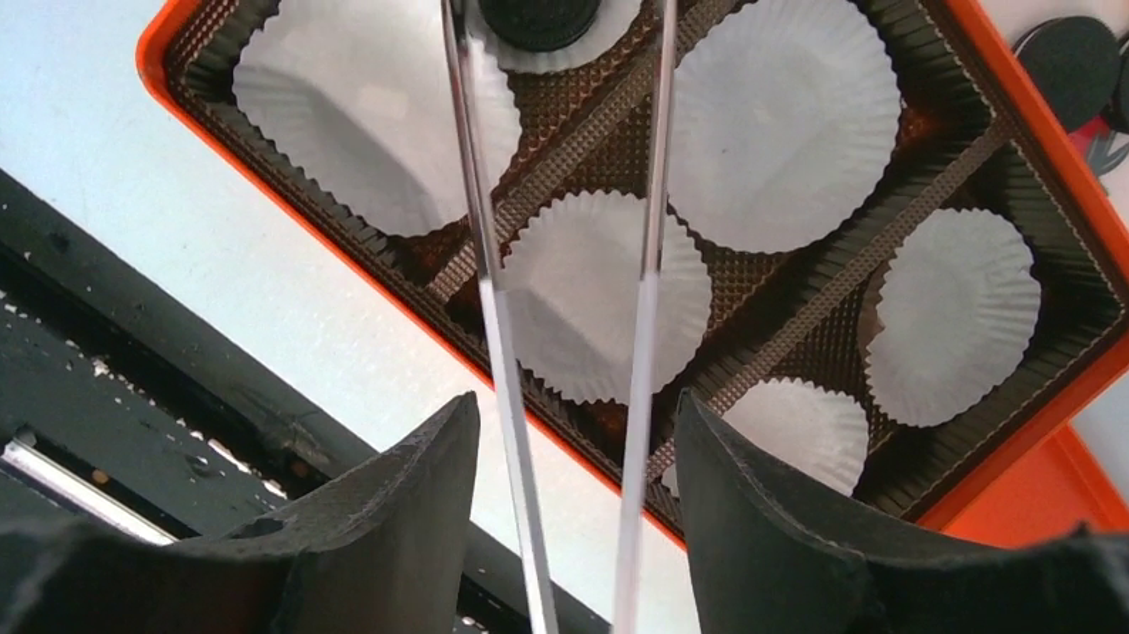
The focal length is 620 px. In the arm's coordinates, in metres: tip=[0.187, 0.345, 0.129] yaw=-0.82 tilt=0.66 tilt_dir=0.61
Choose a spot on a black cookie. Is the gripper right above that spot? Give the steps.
Black cookie: pixel (1068, 56)
Where the gripper would land: (551, 321)
Error right in the image: about 0.211 m
Error up in the image: about 0.105 m
Image right, in the arm's axes = (cos(yaw), sin(yaw)) = (cos(-0.82), sin(-0.82)) = (0.682, -0.731)
Image up, in the arm's axes = (-sin(yaw), cos(yaw)) = (0.731, 0.682)
Move = error right * image right + error up * image up = 0.211 * (0.682, -0.731) + 0.105 * (0.731, 0.682) = (0.221, -0.083) m
Goal = tip + move = (0.187, 0.345) + (0.221, -0.083) = (0.408, 0.262) m
Distance to move = sqrt(0.221^2 + (-0.083)^2) = 0.236 m
Lined up (within 0.02 m)? 0.236 >= 0.02, so no
